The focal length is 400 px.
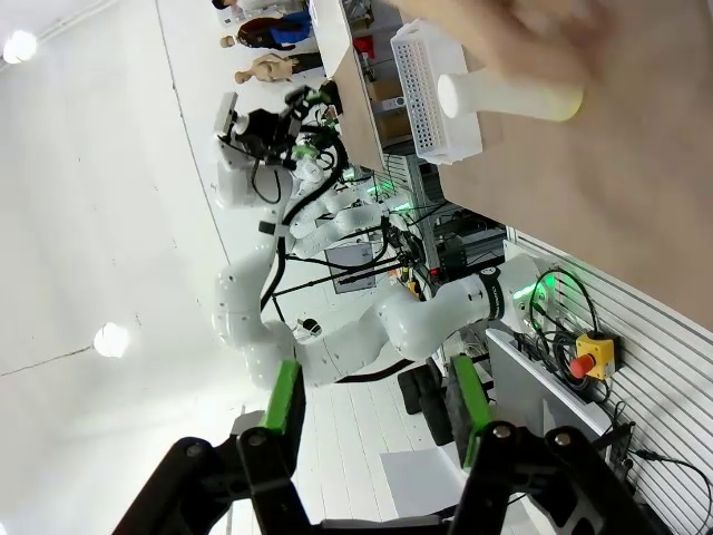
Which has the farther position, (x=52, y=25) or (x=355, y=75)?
(x=52, y=25)

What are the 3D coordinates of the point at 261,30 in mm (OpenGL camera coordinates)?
(-946, 2336, -3360)

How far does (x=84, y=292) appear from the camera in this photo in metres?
4.22

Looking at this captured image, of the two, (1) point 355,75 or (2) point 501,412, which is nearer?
(2) point 501,412

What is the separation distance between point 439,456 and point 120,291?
4386mm

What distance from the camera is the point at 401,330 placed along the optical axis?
0.84 meters

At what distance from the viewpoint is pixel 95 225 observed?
4.01m

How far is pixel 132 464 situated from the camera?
10.946 feet

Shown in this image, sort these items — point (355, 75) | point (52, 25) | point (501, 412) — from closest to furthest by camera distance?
point (501, 412) < point (355, 75) < point (52, 25)

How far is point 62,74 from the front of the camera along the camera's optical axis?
3.30m

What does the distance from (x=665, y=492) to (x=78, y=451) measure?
500.4 centimetres

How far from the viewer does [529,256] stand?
93.5cm

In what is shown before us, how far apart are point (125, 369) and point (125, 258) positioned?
62.68 inches

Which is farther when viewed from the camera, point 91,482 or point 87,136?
point 87,136

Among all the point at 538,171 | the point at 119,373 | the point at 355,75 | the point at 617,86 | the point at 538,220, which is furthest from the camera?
the point at 119,373

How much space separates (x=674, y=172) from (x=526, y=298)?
24.12 inches

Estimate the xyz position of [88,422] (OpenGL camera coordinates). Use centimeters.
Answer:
(-328.7, -183.8, -389.6)

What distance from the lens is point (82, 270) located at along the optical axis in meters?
4.12

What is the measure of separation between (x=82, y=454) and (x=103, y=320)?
5.680 feet

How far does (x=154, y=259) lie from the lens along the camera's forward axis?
4.36m

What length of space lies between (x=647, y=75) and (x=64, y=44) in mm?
5222

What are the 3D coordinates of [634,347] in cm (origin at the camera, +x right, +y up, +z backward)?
(51.2, -14.0, -62.0)

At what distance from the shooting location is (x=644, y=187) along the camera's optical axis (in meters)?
0.36
